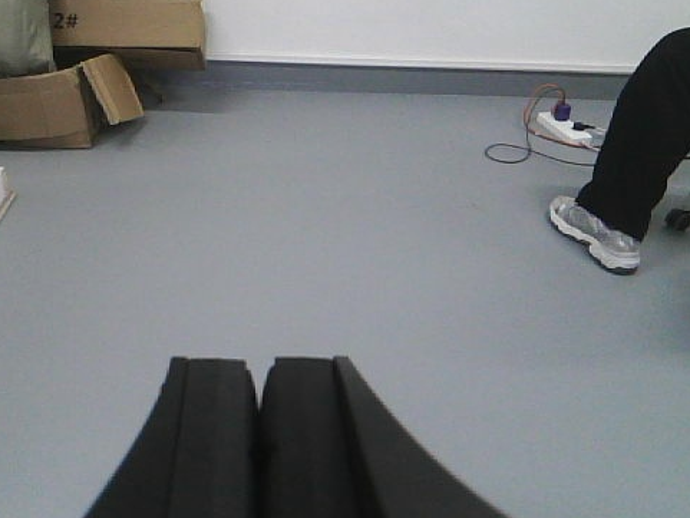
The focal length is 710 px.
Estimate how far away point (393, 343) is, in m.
1.502
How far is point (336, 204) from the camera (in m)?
2.001
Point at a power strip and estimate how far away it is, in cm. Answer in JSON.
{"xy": [561, 129], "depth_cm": 240.2}
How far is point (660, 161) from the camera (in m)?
1.701
